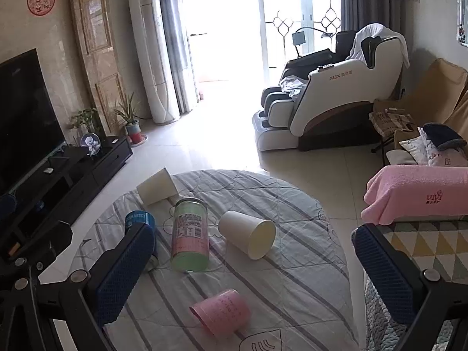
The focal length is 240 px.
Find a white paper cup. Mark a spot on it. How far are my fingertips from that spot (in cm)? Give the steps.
Where the fingertips would meet: at (255, 223), depth ≈ 12.9 cm
White paper cup: at (247, 234), depth ≈ 37.5 cm
Forward = object depth − fingertip depth = 37.5 − 12.9 = 24.6 cm
Right of the fingertips ≈ -1.0 cm
Down from the fingertips ≈ 8.8 cm
Distance = √(forward² + right² + down²) = √(24.6² + (-1.0)² + 8.8²) = 26.1 cm
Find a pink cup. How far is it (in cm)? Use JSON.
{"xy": [220, 317], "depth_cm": 26.4}
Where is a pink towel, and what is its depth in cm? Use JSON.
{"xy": [428, 194], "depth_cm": 71.9}
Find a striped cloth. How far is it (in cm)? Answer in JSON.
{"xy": [296, 280], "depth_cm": 35.6}
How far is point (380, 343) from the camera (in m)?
0.473
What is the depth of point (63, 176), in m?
1.385
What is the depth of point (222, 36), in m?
3.041
